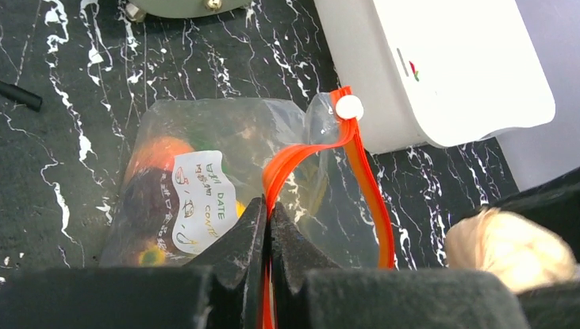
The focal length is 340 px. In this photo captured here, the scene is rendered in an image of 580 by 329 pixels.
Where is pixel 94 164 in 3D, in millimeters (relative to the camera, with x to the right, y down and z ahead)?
(-210, 0, 355)

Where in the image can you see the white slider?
(348, 108)

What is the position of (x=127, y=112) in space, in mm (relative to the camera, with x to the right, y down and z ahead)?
(-187, -60, 383)

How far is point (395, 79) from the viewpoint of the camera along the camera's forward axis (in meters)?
0.422

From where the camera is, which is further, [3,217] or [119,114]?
[119,114]

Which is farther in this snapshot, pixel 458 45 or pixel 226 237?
pixel 458 45

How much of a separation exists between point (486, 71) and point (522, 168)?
0.776 ft

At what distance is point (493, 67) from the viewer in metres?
0.597

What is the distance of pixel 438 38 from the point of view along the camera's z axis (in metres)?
0.591

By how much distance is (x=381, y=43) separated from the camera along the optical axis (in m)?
0.427

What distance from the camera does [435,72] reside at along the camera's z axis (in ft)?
1.789

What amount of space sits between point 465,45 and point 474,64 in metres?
0.038

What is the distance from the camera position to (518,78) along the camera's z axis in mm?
568

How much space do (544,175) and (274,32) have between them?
0.604 metres

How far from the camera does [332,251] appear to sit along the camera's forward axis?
0.467 meters

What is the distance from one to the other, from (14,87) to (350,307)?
0.419 m

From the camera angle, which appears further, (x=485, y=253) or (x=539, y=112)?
(x=539, y=112)

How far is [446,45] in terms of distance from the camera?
59.1cm

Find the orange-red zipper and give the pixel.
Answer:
(366, 184)
